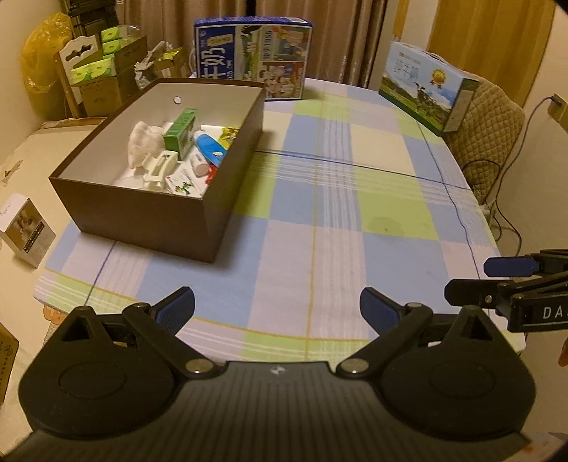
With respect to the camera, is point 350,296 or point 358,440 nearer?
point 358,440

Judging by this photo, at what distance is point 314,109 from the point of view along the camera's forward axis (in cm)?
61.3

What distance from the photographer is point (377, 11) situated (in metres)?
1.04

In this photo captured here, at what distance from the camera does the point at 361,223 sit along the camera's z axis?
38.8cm

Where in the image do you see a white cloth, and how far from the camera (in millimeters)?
(144, 144), 397 millimeters

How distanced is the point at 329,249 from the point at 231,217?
143 mm

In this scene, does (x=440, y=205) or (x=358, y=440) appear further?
(x=440, y=205)

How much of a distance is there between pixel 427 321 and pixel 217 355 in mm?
230

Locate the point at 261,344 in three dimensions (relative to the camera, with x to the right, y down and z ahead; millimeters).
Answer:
(-18, 128, 259)

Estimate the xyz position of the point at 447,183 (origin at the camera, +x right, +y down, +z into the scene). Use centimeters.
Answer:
(36.3, -8.6, 48.1)

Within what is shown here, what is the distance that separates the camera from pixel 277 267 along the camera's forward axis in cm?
32.7

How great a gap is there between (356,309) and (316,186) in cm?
21.6

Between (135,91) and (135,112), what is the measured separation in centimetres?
95.3

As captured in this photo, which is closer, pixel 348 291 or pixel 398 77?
pixel 348 291

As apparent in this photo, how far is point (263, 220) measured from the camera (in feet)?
1.23

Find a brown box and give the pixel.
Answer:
(142,199)

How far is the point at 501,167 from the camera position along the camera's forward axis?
2.479 feet

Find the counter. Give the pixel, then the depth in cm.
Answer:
(355, 213), 40.0 cm

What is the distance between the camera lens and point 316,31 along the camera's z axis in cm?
127.5

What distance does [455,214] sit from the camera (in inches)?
16.63
